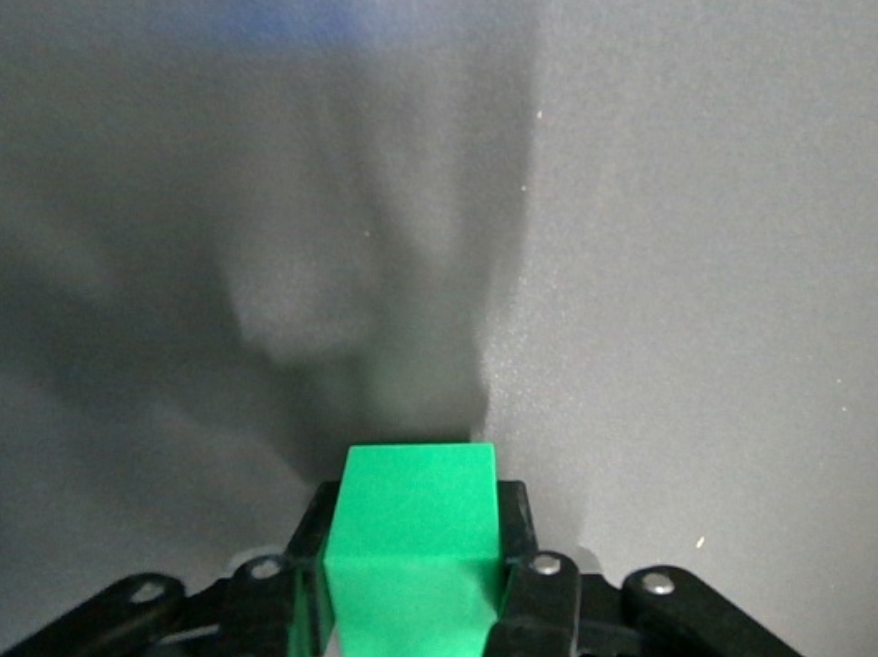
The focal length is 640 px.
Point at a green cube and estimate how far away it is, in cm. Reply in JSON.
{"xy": [413, 551], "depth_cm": 12.7}
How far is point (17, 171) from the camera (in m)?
0.12
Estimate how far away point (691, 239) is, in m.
0.16
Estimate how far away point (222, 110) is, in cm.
12.4
